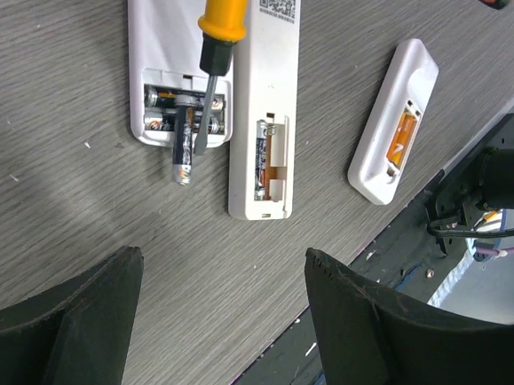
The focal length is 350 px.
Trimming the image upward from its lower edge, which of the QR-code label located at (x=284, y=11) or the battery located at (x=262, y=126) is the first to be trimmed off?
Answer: The battery
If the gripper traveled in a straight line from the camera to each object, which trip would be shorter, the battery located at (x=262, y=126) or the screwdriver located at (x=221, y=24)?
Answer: The screwdriver
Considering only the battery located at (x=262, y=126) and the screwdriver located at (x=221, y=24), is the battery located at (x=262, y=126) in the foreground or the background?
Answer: The background
